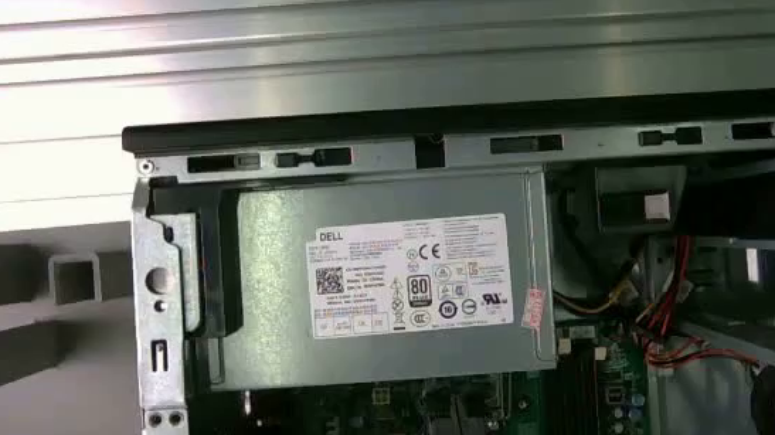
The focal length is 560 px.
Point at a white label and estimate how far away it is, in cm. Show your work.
Position in the image: (418, 275)
Edges: (310, 284), (509, 268)
Apparent size = sqrt((509 - 310)^2 + (284 - 268)^2) = 200 px
Actual size: about 7.6 cm
Depth = focal length * actual size / apparent size = 560 * 7.6 / 200 = 21.3 cm
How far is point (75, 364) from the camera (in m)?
0.362
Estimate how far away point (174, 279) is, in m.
0.199
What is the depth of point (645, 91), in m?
0.379
